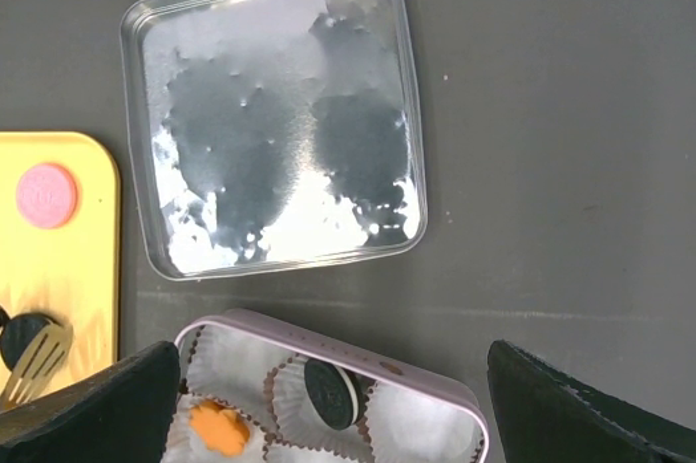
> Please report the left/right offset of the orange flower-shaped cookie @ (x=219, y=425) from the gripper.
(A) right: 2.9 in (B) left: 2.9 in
B
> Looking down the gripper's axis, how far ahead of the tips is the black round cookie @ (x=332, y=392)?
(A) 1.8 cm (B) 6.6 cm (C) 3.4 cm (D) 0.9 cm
B
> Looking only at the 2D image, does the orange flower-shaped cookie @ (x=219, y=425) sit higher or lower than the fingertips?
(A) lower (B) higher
A
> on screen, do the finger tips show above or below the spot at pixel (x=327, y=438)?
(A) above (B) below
A
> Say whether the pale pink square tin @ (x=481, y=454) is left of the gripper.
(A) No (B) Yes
A
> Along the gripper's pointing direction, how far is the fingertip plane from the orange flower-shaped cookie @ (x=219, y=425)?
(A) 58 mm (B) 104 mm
A
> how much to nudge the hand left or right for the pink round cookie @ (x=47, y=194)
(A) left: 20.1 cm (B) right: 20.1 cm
A
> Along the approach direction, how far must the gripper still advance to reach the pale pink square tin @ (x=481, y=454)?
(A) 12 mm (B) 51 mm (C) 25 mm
C
